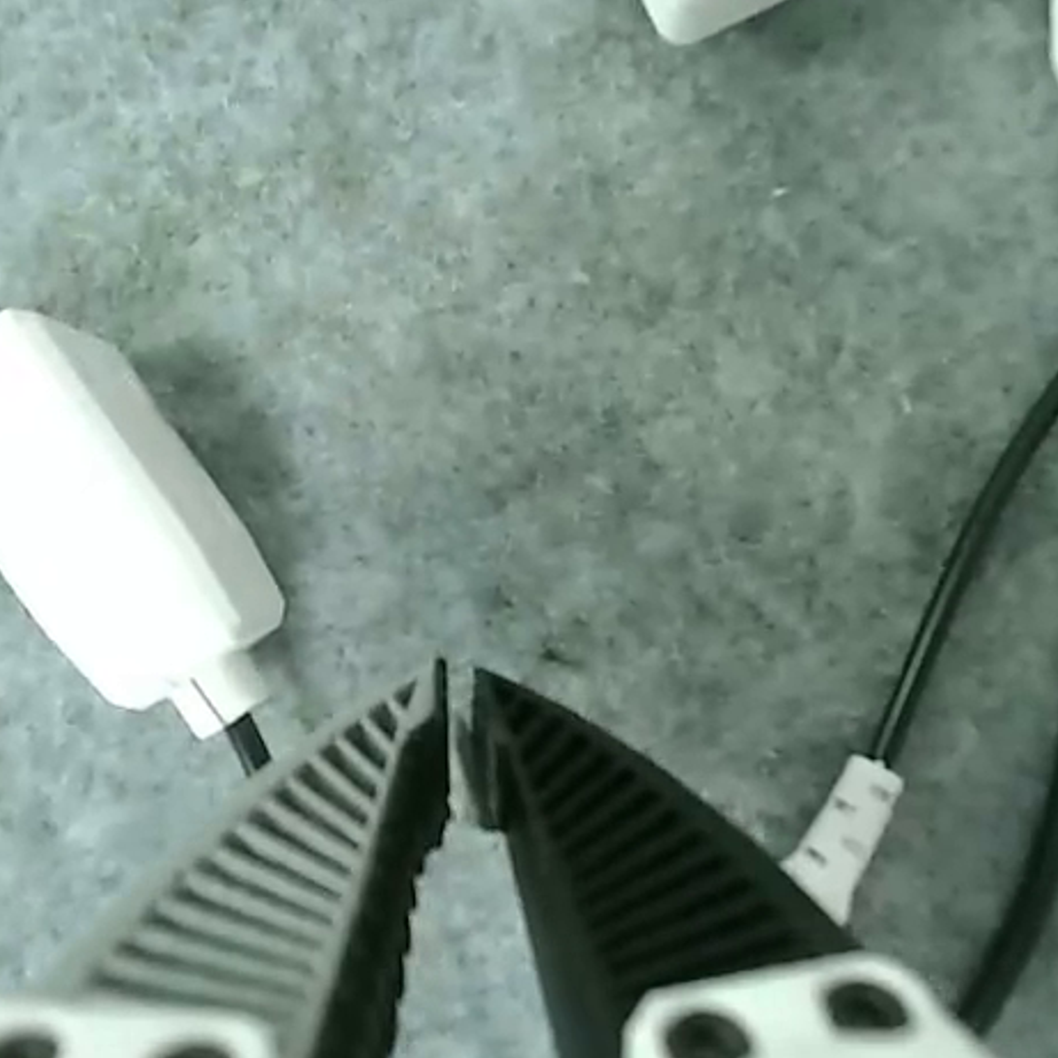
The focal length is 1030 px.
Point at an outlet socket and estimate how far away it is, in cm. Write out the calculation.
Location: (83, 515)
Edge pixels: (13, 587), (196, 457)
Apparent span = sqrt((196 - 13)**2 + (587 - 457)**2) = 224 px
Actual span ~ 2.9 cm
Distance from the camera = focal length * actual span / apparent span = 1030 * 2.9 / 224 = 13.3 cm
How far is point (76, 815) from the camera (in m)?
0.155
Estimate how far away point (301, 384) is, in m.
0.150
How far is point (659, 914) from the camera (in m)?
0.085
